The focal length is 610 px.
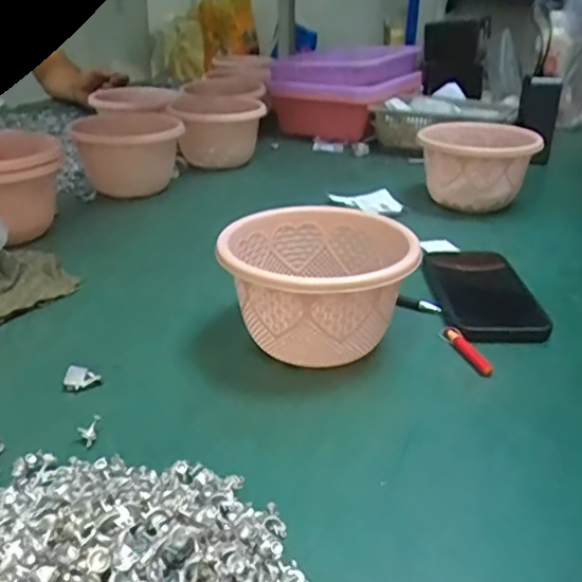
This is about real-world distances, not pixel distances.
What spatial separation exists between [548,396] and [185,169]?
63.8 centimetres

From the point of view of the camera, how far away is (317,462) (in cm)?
37.2

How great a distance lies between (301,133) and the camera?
108.6cm

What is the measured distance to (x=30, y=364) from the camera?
46.0 cm

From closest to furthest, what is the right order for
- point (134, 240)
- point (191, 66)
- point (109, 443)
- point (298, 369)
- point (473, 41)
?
1. point (109, 443)
2. point (298, 369)
3. point (134, 240)
4. point (473, 41)
5. point (191, 66)

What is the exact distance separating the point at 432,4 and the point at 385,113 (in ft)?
0.939

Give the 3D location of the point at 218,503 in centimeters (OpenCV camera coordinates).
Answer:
(-3.8, 11.1, 31.9)

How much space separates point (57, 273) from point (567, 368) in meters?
0.447

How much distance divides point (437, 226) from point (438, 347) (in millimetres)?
286

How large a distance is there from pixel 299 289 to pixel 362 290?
0.138 feet

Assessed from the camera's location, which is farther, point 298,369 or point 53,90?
point 53,90

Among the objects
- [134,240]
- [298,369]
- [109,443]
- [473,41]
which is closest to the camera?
[109,443]

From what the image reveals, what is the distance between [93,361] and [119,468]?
5.49 inches

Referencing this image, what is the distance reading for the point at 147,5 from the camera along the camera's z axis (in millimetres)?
2392

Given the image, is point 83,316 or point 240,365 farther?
point 83,316

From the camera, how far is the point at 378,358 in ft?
1.555

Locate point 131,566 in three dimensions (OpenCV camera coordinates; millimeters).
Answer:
(-63, 110, 243)

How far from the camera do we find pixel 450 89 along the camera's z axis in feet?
3.503

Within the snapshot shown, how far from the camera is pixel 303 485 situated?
0.360m

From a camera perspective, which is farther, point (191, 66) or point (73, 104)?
point (191, 66)

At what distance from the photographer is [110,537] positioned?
25.4 cm

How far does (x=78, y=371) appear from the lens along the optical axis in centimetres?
43.6

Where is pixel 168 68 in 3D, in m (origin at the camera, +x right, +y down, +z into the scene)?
(-0.485, -0.884, 2.422)
